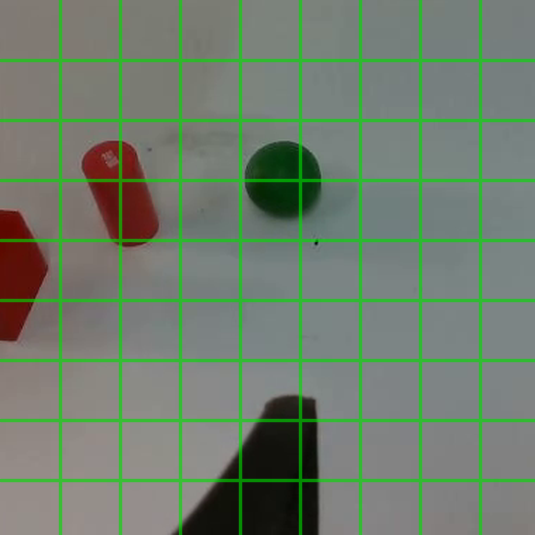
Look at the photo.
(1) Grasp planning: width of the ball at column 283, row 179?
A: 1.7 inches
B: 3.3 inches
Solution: A
